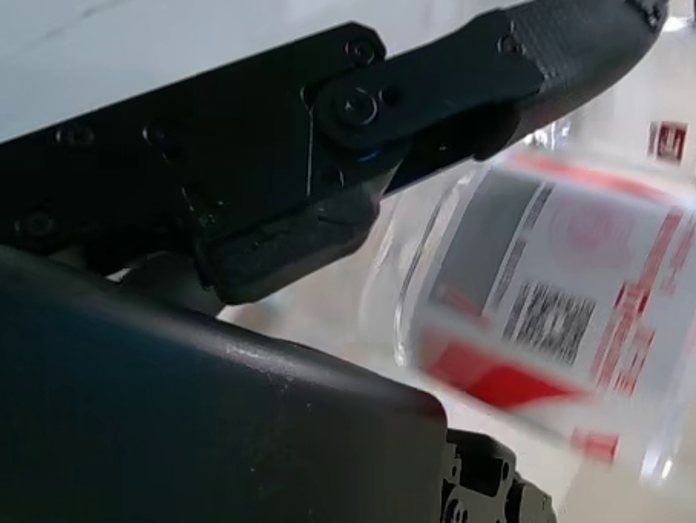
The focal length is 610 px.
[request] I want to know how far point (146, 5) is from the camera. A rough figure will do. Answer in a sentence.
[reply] The range from the camera to point (146, 5) is 0.14 m.
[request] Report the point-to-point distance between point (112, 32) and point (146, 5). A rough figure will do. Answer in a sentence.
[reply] Point (146, 5) lies at a distance from point (112, 32) of about 0.01 m.
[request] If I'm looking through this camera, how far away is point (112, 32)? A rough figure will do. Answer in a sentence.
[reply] The image puts point (112, 32) at a depth of 0.13 m.
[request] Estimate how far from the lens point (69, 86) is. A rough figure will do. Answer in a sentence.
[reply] The camera's distance to point (69, 86) comes out to 0.13 m.
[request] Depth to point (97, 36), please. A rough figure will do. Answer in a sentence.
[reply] Measured from the camera, point (97, 36) is 0.13 m away.
